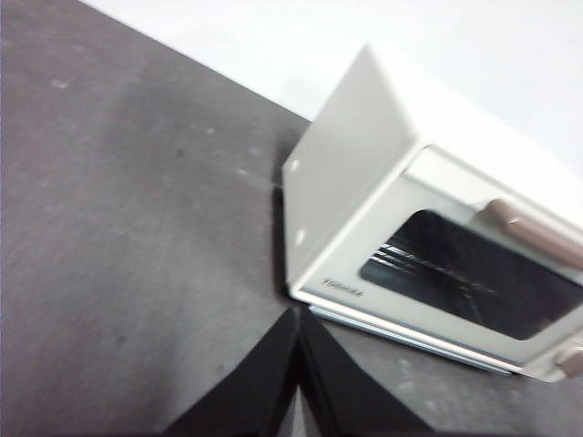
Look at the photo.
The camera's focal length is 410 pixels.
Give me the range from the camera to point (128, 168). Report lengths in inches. ~16.3 inches.
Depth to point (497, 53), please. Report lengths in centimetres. ~70.9 centimetres.
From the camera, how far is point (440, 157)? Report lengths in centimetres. ~27.9 centimetres.
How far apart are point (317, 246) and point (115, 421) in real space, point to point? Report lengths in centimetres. ~18.8 centimetres.
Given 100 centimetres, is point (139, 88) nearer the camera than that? Yep.
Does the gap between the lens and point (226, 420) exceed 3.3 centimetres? Yep.
